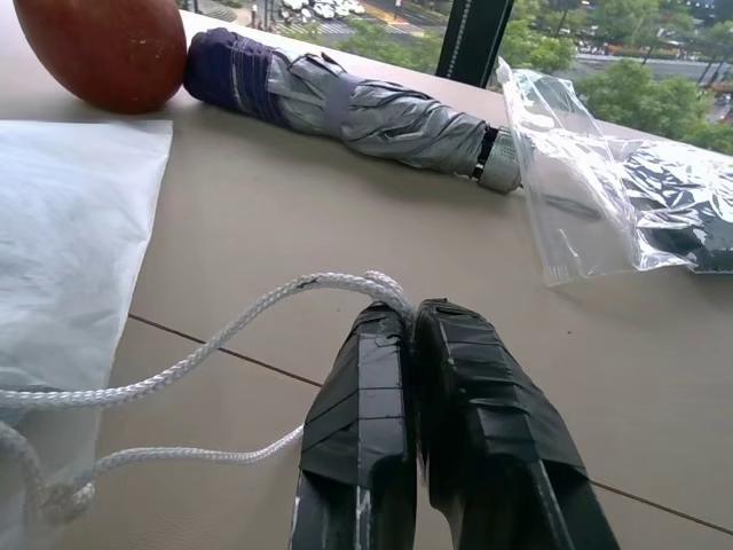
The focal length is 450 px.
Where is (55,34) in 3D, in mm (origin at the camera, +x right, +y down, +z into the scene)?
(-165, -129, 241)

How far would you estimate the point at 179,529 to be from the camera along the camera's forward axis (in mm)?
107

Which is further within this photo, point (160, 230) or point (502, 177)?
point (502, 177)

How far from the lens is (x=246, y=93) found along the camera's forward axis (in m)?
0.276

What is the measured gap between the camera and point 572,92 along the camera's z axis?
32.3 centimetres

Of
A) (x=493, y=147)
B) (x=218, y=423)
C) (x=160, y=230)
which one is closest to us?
(x=218, y=423)

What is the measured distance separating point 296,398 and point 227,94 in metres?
0.214

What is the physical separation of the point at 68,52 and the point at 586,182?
292mm

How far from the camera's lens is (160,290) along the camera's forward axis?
174 millimetres

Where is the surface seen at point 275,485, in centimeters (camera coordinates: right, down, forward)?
(-2.3, 5.6, 11.9)

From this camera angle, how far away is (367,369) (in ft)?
0.221

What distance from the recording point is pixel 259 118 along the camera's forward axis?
0.948 feet

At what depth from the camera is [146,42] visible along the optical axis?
10.00 inches

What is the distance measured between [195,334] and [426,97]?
198mm

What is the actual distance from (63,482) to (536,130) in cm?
27.7

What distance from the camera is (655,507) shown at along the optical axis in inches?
5.15

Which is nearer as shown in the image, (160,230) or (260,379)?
(260,379)

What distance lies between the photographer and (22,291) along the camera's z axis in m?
0.121

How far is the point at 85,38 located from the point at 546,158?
26.2cm

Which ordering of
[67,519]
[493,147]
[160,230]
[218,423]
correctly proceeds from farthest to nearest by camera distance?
[493,147], [160,230], [218,423], [67,519]

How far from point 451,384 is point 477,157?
22.2cm

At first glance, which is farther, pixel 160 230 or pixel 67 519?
pixel 160 230

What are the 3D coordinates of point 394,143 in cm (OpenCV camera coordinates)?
(2.0, -7.6, 26.2)
